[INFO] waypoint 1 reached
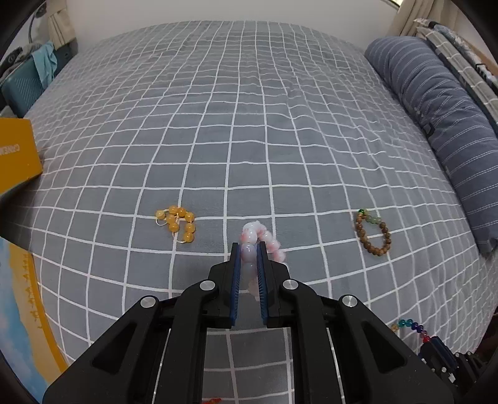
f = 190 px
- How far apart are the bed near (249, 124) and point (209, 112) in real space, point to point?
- Roughly 2.9 inches
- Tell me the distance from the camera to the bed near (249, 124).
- Roughly 10.8 inches
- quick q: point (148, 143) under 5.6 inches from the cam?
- Nope
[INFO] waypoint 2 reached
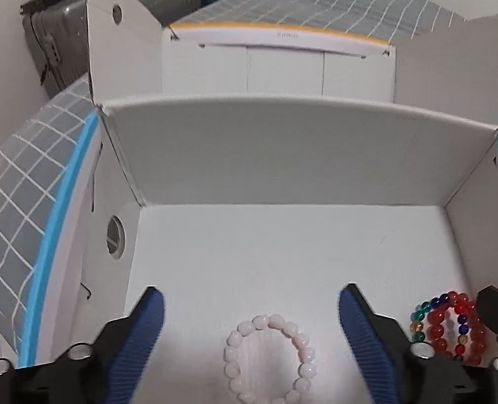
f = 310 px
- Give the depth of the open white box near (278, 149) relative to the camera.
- Roughly 9.1 inches
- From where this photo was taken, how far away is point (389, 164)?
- Roughly 9.6 inches
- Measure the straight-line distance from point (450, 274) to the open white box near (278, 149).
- Roughly 8.2 inches
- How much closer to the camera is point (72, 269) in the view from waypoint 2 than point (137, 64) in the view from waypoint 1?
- 9.9 inches
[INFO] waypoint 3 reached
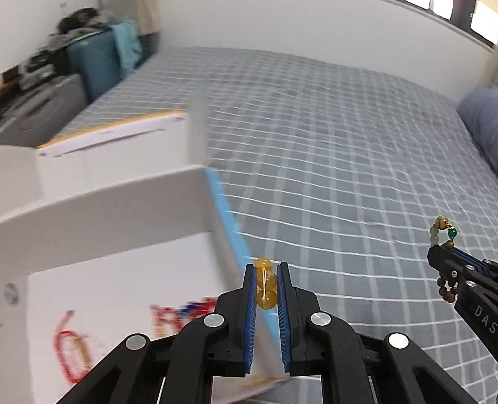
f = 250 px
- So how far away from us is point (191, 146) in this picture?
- Roughly 19.4 inches
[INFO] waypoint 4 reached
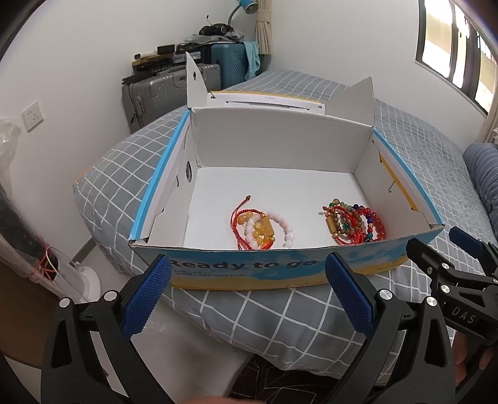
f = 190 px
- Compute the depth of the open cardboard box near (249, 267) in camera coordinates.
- Roughly 6.0 inches
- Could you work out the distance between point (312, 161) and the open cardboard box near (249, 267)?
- Roughly 10.7 inches
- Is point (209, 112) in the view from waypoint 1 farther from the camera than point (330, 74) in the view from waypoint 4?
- Nope
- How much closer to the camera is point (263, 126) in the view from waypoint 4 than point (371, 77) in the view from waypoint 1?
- 7.9 inches
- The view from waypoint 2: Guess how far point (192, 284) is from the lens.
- Roughly 9.5 inches
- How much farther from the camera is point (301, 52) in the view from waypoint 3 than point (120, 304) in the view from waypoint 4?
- 36.5 inches
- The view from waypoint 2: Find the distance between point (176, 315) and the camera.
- Roughly 8.9 inches
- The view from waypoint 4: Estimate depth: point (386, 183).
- Roughly 10.4 inches
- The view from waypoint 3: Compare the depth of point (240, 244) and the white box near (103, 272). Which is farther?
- The white box near (103, 272)
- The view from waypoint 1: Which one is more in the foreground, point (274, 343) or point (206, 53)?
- Point (274, 343)
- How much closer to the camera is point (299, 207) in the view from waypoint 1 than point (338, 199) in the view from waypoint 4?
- 4.4 inches
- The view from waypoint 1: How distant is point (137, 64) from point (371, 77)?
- Roughly 32.3 inches
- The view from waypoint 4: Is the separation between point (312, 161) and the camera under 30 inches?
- Yep
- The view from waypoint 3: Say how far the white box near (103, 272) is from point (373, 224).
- Roughly 17.2 inches
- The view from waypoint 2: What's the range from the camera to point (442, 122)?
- Roughly 7.9 inches
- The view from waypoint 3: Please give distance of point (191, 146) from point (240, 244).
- Roughly 13.1 inches
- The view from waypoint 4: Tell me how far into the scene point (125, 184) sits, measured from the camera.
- Roughly 12.5 inches
